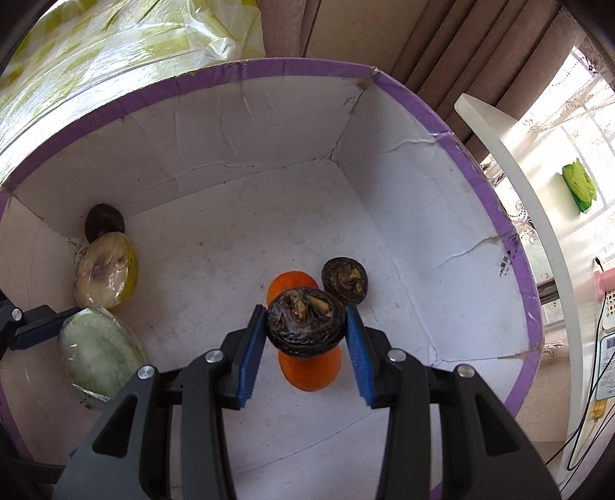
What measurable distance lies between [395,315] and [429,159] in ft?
0.431

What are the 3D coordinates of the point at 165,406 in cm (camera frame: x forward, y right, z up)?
(6.1, -5.1, -5.5)

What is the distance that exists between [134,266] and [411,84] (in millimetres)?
726

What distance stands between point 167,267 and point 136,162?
0.086 meters

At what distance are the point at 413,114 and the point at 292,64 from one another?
0.092 metres

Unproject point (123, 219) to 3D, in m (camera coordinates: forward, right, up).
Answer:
(0.155, -0.155, 0.028)

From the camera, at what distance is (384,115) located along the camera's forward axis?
158 millimetres

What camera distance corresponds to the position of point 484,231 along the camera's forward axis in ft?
0.421

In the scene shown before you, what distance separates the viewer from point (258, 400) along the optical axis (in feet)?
0.482

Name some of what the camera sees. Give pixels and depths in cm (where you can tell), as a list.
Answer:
- dark wrinkled fruit (306, 327): 10.4 cm
- green packet (579, 185)
- white table (519, 185)
- wrapped yellow fruit (106, 273): 12.3 cm
- yellow-checked plastic bag (115, 42)

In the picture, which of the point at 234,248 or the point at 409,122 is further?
the point at 234,248

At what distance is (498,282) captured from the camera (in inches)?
4.86

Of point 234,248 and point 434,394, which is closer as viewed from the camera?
point 434,394

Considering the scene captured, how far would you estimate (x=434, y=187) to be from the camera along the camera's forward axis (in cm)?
15.4

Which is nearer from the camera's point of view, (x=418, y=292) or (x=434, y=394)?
(x=434, y=394)

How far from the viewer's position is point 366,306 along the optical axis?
190mm

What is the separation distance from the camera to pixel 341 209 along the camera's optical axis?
0.716ft

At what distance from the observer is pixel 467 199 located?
13.3 centimetres
